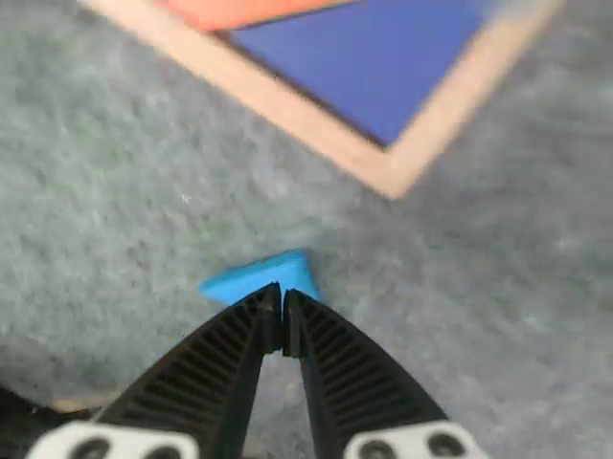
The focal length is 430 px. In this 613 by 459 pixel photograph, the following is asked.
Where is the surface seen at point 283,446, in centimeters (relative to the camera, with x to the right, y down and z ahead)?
(-0.8, 9.2, 18.1)

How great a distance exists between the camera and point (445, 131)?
0.11 meters

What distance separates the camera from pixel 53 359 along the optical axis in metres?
0.17

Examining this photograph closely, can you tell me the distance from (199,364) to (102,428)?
2.3 centimetres

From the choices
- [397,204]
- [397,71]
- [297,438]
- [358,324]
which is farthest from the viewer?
[297,438]

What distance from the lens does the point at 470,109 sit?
0.11m

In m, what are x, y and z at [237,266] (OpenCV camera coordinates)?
(-0.021, 0.014, 0.140)

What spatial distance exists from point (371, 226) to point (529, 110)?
5.2 cm

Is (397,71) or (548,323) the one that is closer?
(397,71)

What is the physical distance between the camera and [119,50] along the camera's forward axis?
0.365 feet

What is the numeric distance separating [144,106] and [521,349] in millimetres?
144

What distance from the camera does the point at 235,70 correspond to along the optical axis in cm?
10.4

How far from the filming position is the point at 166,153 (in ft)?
0.41

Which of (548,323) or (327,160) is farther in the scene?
(548,323)

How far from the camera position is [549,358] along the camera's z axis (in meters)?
0.15

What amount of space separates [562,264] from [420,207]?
49mm

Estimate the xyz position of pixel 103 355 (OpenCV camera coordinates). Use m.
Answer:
(-0.074, 0.049, 0.163)

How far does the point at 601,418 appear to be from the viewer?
16.6 centimetres

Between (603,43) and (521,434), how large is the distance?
14.3 cm

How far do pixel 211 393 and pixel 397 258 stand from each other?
0.07 meters

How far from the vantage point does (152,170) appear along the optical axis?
0.13 meters

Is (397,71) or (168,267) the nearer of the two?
(397,71)

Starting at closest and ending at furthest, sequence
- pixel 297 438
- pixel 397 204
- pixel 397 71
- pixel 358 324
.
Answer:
pixel 397 71 → pixel 397 204 → pixel 358 324 → pixel 297 438
